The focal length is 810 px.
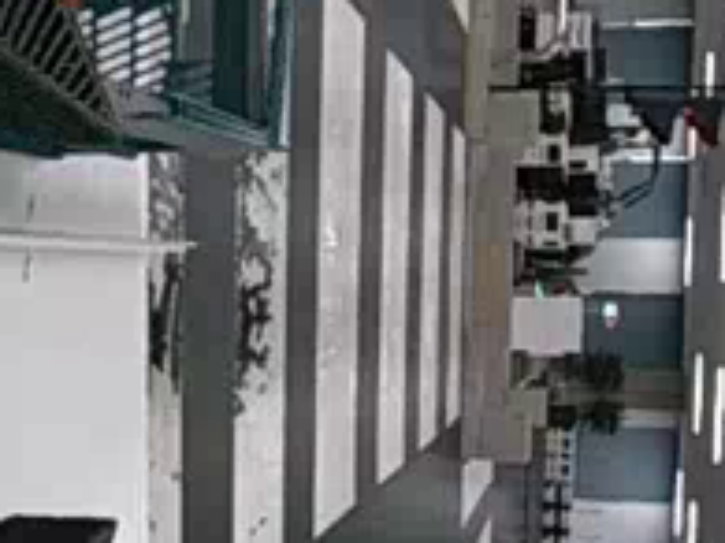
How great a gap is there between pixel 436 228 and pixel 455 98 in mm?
1148

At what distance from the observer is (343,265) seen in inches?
139.29

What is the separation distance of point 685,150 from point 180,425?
12.614 metres

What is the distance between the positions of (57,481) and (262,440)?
222.3cm

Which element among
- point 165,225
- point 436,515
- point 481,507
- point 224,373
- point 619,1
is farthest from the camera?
point 619,1

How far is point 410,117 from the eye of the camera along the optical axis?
15.175 feet

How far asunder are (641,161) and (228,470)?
12.504 meters

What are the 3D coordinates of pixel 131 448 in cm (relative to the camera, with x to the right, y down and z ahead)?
(-17.7, 13.7, 61.9)

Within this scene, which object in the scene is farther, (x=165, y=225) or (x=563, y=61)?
(x=563, y=61)

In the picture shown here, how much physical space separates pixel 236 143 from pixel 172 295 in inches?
69.27

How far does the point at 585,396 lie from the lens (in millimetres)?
13808

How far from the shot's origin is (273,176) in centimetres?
279.1

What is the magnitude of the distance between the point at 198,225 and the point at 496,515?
24.166ft

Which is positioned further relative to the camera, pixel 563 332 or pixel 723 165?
pixel 723 165

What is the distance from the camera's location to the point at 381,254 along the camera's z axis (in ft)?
13.465

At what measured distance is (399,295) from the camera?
4.450 m

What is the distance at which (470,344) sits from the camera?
6696 mm

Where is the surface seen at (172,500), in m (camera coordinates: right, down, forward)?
(-0.508, 0.618, 2.148)

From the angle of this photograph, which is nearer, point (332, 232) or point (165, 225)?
point (165, 225)

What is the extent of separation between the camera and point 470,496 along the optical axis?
7010 millimetres

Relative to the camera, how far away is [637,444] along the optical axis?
44.525 ft

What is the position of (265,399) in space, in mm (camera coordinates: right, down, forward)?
(-325, 439, 2732)

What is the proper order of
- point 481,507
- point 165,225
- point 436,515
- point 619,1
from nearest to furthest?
1. point 165,225
2. point 436,515
3. point 481,507
4. point 619,1
